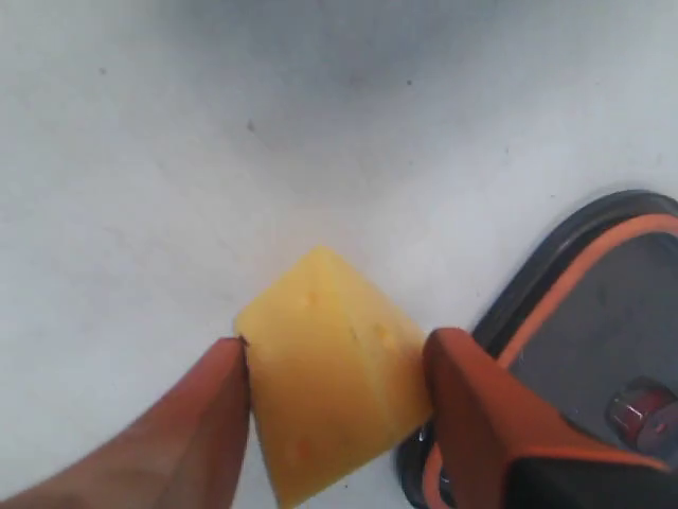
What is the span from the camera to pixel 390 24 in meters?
0.133

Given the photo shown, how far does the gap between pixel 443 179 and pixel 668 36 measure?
0.276ft

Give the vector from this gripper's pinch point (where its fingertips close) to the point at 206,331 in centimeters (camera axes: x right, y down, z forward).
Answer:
(-4.0, -0.5, 3.3)

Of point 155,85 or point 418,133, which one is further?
point 418,133

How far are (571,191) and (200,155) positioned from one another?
12.3 centimetres

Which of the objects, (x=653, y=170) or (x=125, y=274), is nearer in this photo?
(x=125, y=274)

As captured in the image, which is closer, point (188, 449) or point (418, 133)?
point (188, 449)

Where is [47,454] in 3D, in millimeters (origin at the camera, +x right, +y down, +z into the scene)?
(-84, 64, 152)

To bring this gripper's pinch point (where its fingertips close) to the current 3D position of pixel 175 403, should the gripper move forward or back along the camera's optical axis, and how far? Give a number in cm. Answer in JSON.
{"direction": "back", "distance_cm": 3.3}

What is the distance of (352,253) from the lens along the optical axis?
0.159 meters

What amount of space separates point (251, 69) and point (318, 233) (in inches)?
1.95

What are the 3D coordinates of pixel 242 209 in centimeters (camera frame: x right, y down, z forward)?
(-2.6, -0.6, 14.1)

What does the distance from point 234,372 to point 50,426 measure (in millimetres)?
81

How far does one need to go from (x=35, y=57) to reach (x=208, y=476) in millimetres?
91

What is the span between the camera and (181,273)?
0.468 ft

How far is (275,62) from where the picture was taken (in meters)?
0.128

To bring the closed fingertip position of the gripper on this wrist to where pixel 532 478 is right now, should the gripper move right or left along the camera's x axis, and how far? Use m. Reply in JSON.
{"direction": "right", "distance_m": 0.023}

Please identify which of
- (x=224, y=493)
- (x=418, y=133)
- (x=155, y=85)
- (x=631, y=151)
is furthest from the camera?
(x=631, y=151)

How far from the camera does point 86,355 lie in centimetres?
14.4

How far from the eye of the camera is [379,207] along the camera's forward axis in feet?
0.509

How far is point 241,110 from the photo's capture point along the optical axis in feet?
0.426

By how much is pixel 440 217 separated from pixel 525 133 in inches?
1.44

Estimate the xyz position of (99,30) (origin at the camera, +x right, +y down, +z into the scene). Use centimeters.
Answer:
(-5.1, -4.3, 11.3)

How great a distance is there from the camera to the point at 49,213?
12.5 cm

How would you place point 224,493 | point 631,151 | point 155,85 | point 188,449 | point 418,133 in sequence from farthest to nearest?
point 631,151, point 418,133, point 155,85, point 224,493, point 188,449

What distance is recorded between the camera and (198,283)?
0.146 meters

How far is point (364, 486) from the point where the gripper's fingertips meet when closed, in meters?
0.102
